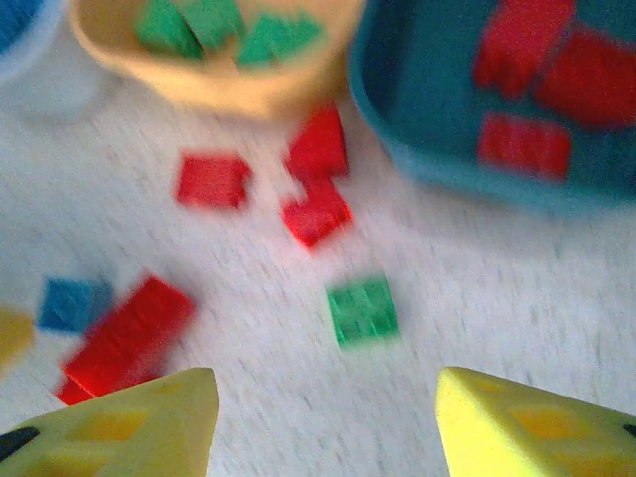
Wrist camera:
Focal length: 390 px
the small green plastic brick @ x=362, y=309 depth estimate = 20 cm
camera depth of the surface at x=406, y=358 = 21 cm
farthest of the surface at x=385, y=457 and the surface at x=61, y=439 = The surface at x=385, y=457
the surface at x=566, y=105 distance from lens = 20 cm
spatial distance the small green plastic brick @ x=362, y=309 to the surface at x=406, y=358 = 4 cm
camera-to-surface at x=530, y=238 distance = 21 cm
depth to the surface at x=416, y=179 = 22 cm
